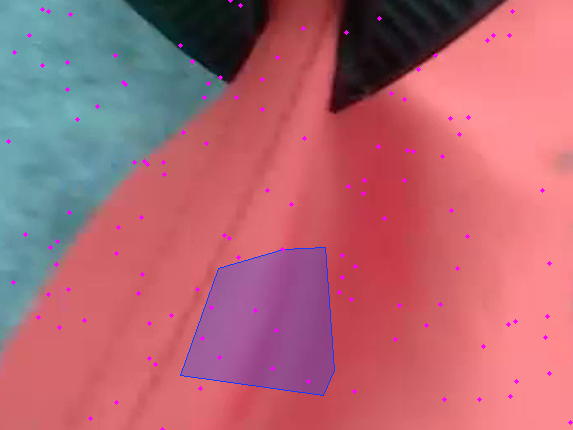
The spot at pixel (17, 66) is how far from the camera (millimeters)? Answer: Measured from the camera, the spot at pixel (17, 66) is 129 millimetres away.
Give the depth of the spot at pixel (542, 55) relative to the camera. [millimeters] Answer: The camera is separated from the spot at pixel (542, 55) by 138 millimetres.
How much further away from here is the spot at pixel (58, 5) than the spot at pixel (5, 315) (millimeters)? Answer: Along the optical axis, the spot at pixel (58, 5) is offset behind the spot at pixel (5, 315) by 33 millimetres.
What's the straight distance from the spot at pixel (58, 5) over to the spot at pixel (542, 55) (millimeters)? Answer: A straight line from the spot at pixel (58, 5) to the spot at pixel (542, 55) would be 89 millimetres long.
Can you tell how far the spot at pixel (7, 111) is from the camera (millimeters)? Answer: The distance from the camera to the spot at pixel (7, 111) is 124 millimetres.
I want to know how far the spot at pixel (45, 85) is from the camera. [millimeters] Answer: The spot at pixel (45, 85) appears at a camera distance of 128 millimetres.
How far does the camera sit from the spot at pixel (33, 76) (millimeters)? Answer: The spot at pixel (33, 76) has a depth from the camera of 129 millimetres.
